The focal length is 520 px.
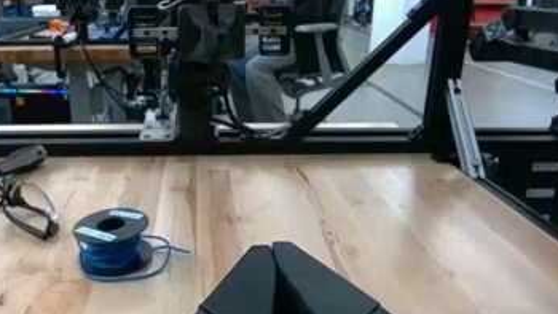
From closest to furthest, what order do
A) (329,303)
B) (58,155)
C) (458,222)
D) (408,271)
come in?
1. (329,303)
2. (408,271)
3. (458,222)
4. (58,155)

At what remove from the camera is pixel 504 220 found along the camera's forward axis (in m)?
0.581

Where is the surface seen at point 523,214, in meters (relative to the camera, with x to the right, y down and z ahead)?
(0.268, 0.064, 0.598)

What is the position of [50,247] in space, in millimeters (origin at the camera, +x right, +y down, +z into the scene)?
(-222, 88, 477)

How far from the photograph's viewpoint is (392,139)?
2.618 ft

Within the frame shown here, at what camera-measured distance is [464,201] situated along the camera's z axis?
62.9cm

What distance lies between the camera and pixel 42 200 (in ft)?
1.905

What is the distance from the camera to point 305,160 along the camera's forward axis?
2.451 feet

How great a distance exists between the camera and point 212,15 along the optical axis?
580 mm

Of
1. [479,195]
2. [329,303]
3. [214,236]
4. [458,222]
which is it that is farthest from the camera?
[479,195]

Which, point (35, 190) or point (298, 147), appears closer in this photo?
point (35, 190)

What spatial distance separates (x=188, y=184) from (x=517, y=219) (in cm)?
37.7

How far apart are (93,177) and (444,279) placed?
0.438m

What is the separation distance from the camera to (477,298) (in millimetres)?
438

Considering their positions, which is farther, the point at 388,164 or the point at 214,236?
the point at 388,164

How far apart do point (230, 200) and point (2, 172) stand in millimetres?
303

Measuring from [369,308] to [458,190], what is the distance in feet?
2.040

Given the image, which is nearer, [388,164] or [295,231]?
[295,231]

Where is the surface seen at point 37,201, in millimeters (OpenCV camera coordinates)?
(-283, 52, 576)

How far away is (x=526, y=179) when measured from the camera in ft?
2.856

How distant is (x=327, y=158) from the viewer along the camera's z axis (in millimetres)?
758

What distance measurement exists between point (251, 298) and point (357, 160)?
0.689 metres

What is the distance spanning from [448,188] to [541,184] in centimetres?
29.9
